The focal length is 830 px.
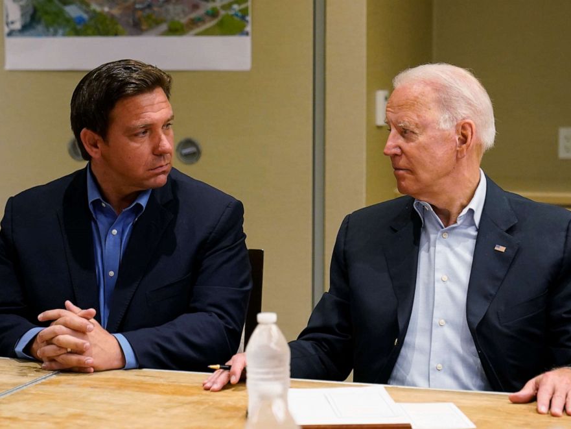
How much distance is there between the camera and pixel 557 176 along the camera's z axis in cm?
376

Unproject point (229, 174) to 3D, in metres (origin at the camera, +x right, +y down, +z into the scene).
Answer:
(-0.22, -0.16, 3.24)

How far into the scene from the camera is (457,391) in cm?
158

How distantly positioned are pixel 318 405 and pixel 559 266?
2.43 ft

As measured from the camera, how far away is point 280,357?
111 cm

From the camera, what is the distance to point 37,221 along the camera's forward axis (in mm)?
2197

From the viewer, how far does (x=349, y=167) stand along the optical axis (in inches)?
121

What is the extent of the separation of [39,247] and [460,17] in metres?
2.45

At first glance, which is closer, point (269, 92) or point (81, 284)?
point (81, 284)

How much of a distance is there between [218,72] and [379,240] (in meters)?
1.37

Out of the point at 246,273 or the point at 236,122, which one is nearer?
the point at 246,273

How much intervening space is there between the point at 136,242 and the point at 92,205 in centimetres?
18

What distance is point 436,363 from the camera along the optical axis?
1875 mm

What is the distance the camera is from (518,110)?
149 inches

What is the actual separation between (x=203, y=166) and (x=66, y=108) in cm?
60

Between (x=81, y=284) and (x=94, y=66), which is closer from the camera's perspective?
(x=81, y=284)

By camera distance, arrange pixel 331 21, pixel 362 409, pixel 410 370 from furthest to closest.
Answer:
pixel 331 21
pixel 410 370
pixel 362 409

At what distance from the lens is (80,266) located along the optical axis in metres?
2.12

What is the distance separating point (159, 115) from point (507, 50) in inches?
85.6

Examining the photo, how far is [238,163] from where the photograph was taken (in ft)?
10.6

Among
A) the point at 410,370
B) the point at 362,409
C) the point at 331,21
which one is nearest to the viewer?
the point at 362,409

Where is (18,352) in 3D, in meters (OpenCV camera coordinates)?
(-0.61, 0.31, 1.89)

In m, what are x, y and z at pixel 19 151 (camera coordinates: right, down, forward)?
(-1.08, -0.25, 3.35)
